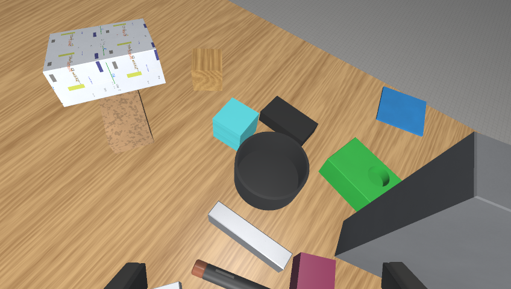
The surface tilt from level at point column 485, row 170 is 0 deg.
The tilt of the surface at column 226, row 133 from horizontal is 90 deg.
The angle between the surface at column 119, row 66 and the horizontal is 73 deg.
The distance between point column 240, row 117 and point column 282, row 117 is 2.4 inches.
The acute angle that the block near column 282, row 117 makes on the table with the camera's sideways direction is 39 deg.
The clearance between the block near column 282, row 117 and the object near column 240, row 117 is 0.6 inches.
